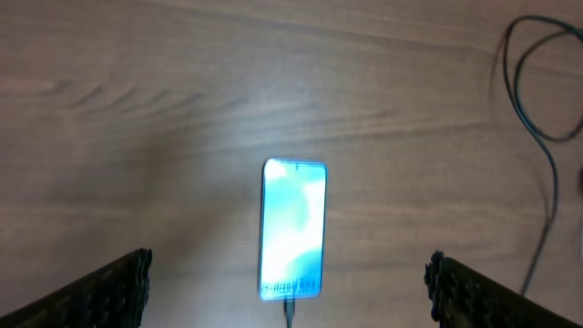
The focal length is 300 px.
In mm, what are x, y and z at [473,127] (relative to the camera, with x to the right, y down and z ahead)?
(255, -53, 415)

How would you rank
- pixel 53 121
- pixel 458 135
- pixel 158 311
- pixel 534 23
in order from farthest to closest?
pixel 534 23 → pixel 458 135 → pixel 158 311 → pixel 53 121

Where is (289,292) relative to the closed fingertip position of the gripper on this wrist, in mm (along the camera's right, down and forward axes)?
(-3, 115, 251)

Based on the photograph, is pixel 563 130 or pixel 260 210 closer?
pixel 260 210

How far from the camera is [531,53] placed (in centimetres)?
43.7

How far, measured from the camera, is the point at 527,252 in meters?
0.451

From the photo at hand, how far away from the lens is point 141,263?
0.090m

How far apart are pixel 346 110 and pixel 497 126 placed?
0.788ft

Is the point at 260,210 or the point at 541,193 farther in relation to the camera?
the point at 541,193

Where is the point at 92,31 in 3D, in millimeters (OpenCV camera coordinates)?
(-198, -132, 291)

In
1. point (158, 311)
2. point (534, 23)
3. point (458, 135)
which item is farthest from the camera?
point (534, 23)

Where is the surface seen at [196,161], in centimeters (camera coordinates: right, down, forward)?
(-10.4, -0.3, 32.1)

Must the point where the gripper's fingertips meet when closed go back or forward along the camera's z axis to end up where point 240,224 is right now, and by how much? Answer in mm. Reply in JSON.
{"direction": "forward", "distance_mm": 241}

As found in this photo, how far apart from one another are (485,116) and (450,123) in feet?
0.202

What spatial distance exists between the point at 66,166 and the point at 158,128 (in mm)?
94

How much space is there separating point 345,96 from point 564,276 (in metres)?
0.469

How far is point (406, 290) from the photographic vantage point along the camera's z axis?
39.7 centimetres

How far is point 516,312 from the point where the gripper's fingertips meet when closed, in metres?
0.059

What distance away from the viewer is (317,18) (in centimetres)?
35.0

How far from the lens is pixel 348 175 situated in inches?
14.51

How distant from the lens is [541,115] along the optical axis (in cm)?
44.7

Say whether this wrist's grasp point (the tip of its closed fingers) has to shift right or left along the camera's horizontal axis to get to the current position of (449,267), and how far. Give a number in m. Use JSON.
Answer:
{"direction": "right", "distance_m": 0.049}

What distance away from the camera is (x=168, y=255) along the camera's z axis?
1.043 feet

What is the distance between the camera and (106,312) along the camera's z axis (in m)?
0.074

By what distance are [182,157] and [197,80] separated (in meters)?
0.084

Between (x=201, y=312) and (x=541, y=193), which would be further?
(x=541, y=193)

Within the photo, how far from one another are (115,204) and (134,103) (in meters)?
0.106
